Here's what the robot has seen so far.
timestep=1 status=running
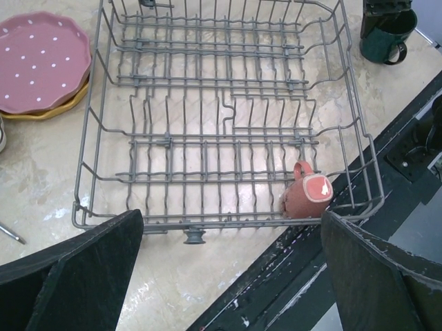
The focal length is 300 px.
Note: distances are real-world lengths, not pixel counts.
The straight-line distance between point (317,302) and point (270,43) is 49.5cm.
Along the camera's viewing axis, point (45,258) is 8.9cm out.
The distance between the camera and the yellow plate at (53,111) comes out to 50.7cm.
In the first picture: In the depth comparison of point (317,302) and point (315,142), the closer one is point (317,302).
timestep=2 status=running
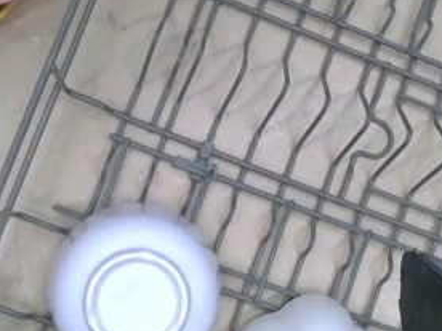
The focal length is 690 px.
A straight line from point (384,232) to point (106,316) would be 20.5cm long.
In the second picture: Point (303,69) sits 48.3cm from the camera.
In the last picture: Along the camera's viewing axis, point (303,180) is 47.9cm out.
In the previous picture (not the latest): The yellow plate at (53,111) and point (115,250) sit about 46.7cm from each other.
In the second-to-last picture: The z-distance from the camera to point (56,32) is 54.7cm.
